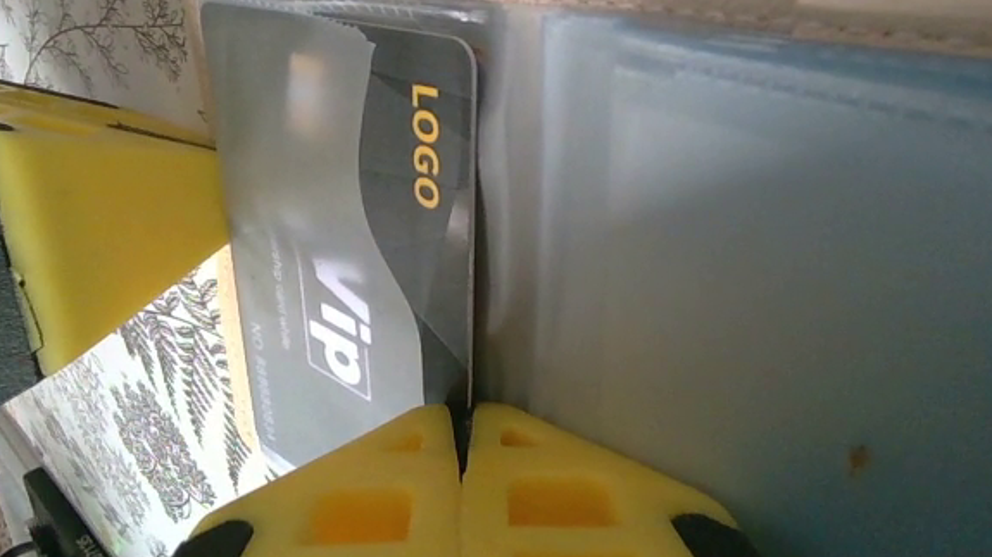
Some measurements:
the grey credit card seen at (335,237) depth along approach from the gripper tips - 0.014 m
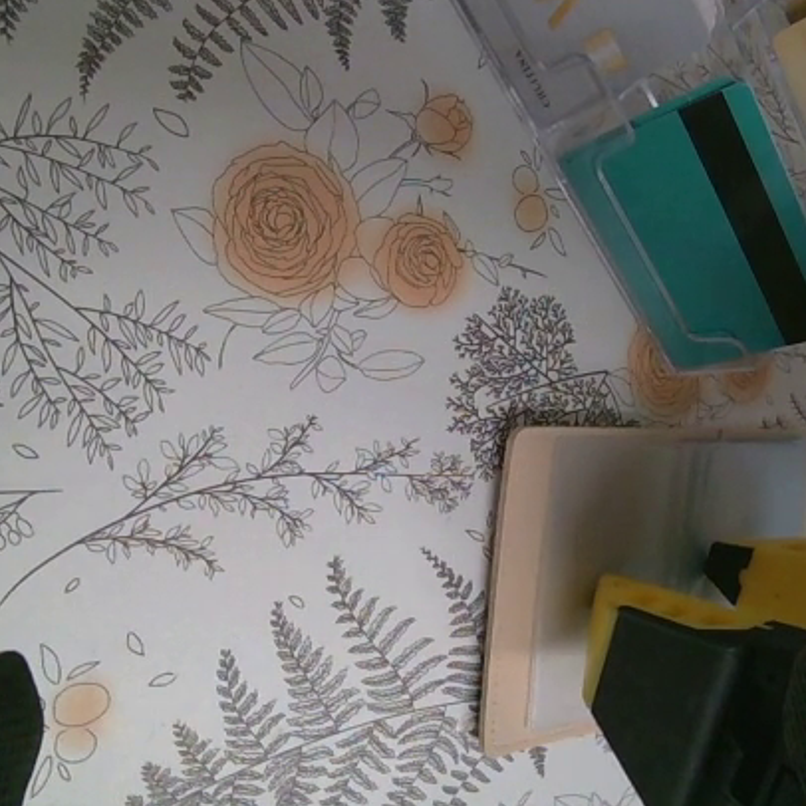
the teal card seen at (707,223) depth along approach from the gripper tips - 0.157 m
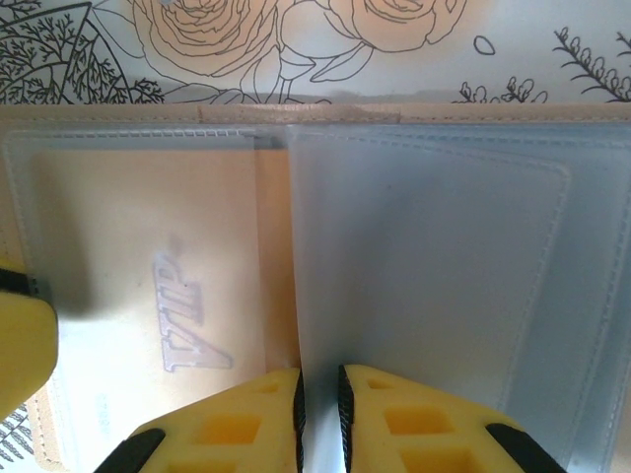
the credit cards seen at (148,245) depth along approach from the gripper tips - 0.006 m
